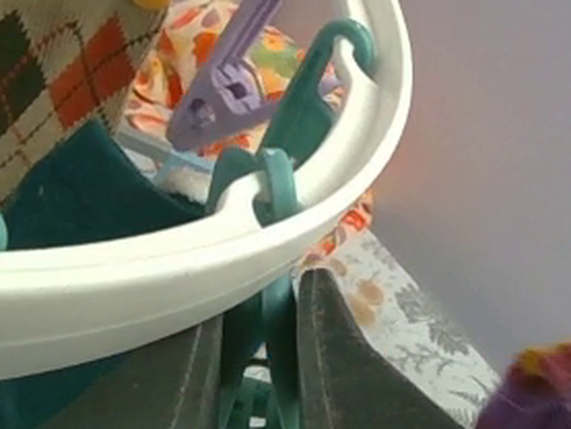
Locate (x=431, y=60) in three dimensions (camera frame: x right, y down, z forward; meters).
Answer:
(0.155, -0.164, 0.936)

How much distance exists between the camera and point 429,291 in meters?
0.924

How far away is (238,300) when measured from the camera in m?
0.119

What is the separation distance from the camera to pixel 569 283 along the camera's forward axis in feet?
2.885

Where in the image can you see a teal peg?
(248, 419)

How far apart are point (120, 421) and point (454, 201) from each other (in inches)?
34.70

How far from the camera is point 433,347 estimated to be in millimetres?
845

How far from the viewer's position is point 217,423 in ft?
0.274

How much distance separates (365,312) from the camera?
0.830 meters

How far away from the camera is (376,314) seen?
0.834 m

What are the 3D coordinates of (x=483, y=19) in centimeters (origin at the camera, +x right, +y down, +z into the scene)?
(20.1, -19.8, 89.2)

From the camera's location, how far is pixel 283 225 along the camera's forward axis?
124 mm
